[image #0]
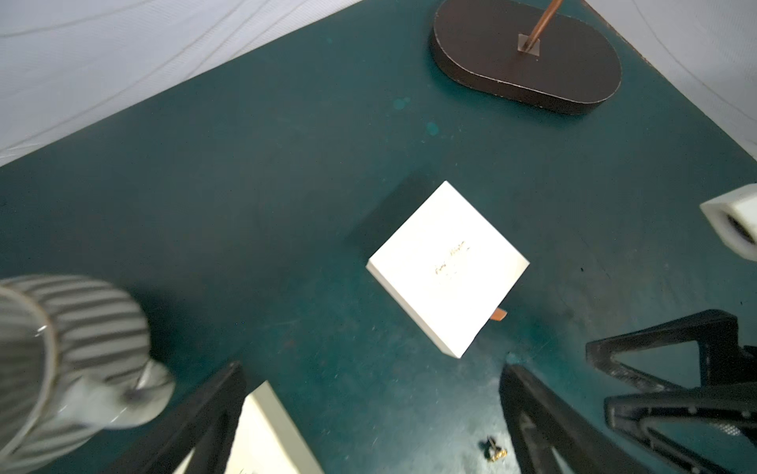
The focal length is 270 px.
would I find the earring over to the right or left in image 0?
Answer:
right
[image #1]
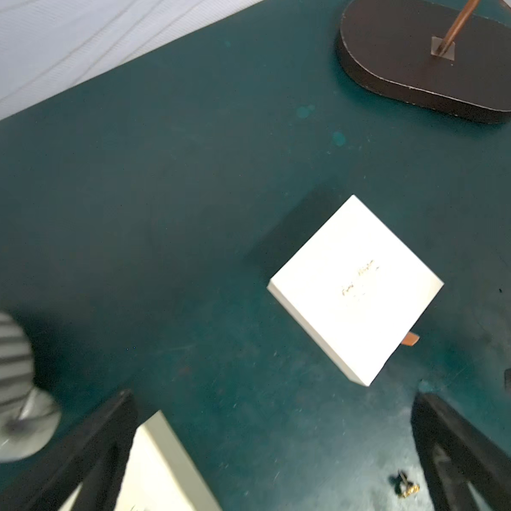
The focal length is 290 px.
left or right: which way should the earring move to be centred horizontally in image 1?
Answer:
left
